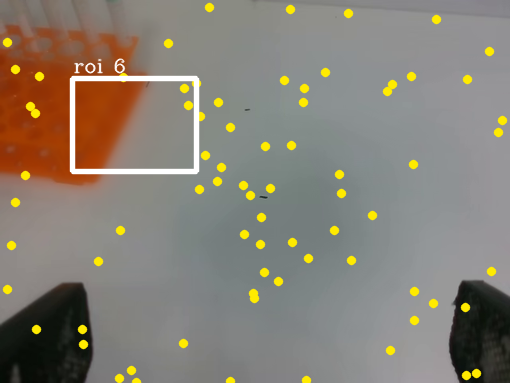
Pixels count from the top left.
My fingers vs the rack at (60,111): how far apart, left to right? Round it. Left by 8 inches
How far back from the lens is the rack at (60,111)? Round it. 19 inches
